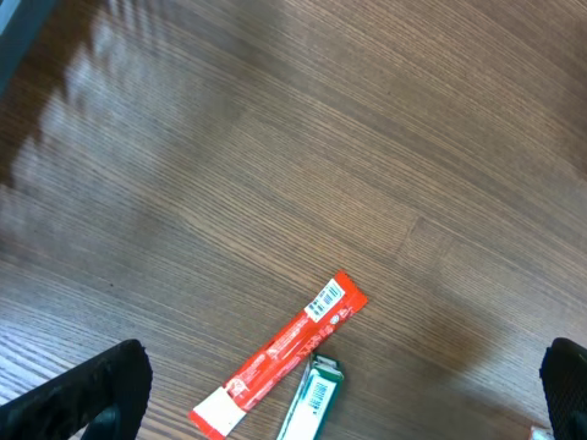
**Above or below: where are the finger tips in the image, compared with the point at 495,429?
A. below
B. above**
B

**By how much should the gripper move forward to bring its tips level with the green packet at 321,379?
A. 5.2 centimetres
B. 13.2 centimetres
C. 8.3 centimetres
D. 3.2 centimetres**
B

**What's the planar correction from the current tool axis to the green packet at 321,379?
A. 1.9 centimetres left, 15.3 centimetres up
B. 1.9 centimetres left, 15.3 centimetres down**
B

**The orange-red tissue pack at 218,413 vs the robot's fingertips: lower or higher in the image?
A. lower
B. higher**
A

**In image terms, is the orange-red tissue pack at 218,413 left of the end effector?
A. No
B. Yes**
B

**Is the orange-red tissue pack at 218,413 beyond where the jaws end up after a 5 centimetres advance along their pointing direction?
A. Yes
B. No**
A

